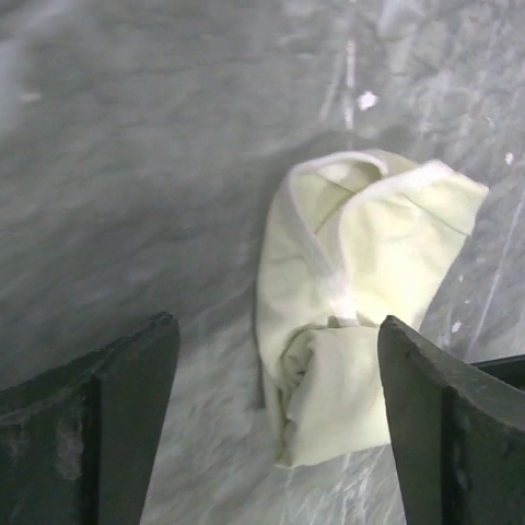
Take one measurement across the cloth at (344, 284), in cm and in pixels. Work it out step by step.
True span ≈ 13.3 cm
Edge pixels: (275, 462), (396, 154)
Span in the image = sqrt((396 - 275)^2 + (462 - 154)^2) = 331 px
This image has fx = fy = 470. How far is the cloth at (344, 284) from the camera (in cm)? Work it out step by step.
Distance from the camera = focal length * true span / span in the image = 470 * 13.3 / 331 = 18.9 cm
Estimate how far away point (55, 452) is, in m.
0.075
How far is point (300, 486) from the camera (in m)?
0.216
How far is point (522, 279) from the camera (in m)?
0.296
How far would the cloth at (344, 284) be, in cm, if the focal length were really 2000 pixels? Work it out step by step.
Distance from the camera = focal length * true span / span in the image = 2000 * 13.3 / 331 = 80.4 cm
